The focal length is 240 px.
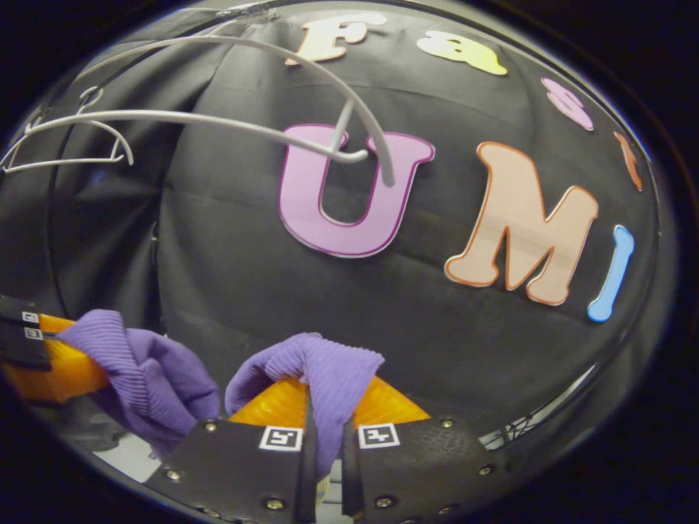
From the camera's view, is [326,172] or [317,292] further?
[317,292]

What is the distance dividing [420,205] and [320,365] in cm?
38.8

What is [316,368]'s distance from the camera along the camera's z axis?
9.8cm

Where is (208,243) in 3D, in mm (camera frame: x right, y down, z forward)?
(-339, -54, 489)

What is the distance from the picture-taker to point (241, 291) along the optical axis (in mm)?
501

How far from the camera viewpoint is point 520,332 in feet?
1.355

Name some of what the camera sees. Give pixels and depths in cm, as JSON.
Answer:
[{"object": "garment", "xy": [150, 370], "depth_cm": 8.5}]

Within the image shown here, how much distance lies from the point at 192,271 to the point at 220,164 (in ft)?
1.052

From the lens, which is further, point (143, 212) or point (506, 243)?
point (143, 212)

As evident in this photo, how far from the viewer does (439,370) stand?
0.470 metres

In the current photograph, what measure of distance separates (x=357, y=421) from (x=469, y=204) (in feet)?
1.401

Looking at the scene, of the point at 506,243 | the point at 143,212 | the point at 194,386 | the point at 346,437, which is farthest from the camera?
the point at 143,212

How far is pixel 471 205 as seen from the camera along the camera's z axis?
0.382 m

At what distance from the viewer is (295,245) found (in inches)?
18.35

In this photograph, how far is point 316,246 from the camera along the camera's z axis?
1.510 feet

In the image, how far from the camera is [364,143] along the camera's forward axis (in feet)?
1.333

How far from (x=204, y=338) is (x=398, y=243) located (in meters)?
0.599

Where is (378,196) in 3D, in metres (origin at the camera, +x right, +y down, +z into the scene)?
(0.057, -0.140, 0.426)
